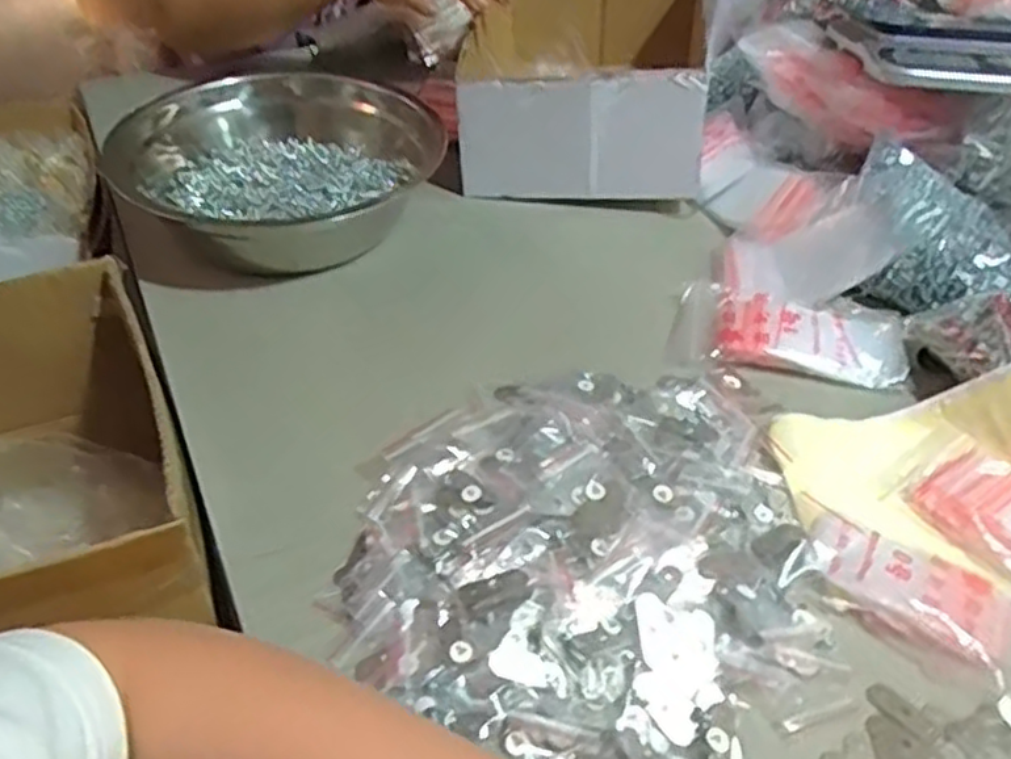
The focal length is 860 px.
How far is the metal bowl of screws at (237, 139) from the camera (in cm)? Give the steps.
Edge pixels: (97, 163), (441, 163)
Actual size ≈ 26.6 cm
Size in the image = 441 − 97 = 344 px
Depth = focal length × actual size / size in the image = 860 × 26.6 / 344 = 66.5 cm
